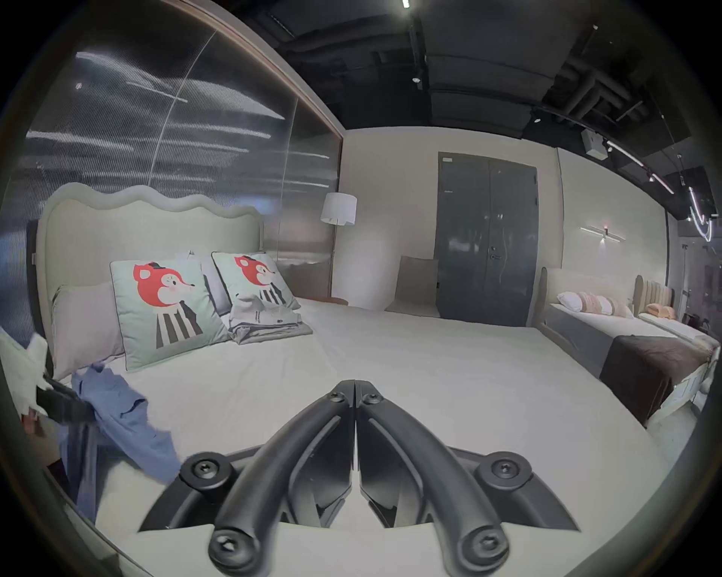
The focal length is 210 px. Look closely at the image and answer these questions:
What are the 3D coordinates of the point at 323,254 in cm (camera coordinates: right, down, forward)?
(-48.1, -45.7, 269.9)

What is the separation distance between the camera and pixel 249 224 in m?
1.372

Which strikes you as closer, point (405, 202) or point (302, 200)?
point (302, 200)

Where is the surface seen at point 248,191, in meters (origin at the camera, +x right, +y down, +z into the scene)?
(-0.860, -0.757, 1.384)

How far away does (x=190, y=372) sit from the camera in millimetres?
447

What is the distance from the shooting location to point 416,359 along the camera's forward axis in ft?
2.260

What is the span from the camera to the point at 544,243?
2.127 meters

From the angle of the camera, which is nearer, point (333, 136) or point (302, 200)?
point (302, 200)

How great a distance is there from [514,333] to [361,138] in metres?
3.112

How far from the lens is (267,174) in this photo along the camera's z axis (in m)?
1.536

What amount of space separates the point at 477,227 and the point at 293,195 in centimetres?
222.3

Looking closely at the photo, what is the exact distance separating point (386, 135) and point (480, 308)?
273.8cm

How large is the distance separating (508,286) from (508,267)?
0.248 metres

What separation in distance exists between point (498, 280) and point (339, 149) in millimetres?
2875

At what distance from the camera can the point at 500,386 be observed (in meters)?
0.496

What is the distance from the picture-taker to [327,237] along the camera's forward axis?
2750 millimetres

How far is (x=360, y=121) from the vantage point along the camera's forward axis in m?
2.606

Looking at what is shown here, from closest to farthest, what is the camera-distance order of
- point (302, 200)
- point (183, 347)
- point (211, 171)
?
point (183, 347), point (211, 171), point (302, 200)

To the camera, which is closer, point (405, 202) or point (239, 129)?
point (239, 129)

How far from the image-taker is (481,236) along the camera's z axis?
7.895 ft

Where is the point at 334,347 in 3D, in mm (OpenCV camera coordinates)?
(-95, 206, 744)

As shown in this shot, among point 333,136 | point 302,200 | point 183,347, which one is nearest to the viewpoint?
point 183,347

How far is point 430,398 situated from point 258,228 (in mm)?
1560
